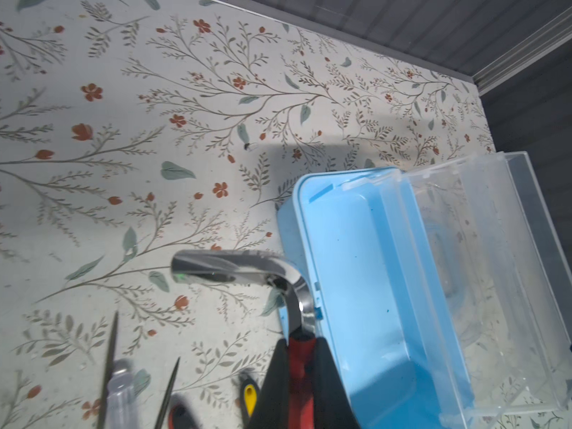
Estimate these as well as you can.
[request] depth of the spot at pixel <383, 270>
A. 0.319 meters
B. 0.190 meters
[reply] A
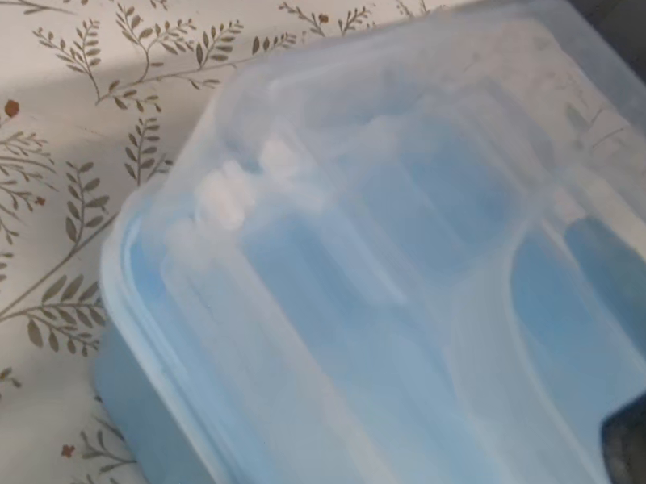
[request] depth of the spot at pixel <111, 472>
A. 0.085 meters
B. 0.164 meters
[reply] B
